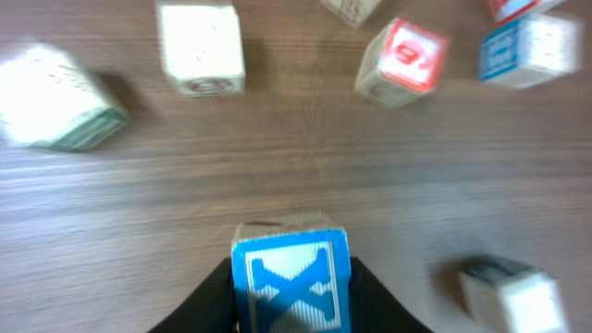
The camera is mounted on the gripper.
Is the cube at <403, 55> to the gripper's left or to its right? right
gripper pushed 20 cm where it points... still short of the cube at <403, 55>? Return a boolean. false
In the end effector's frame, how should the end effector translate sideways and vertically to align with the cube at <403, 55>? 5.0 cm to the right; 5.8 cm up
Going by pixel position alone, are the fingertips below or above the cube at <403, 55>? below
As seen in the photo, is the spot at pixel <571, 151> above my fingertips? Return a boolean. true
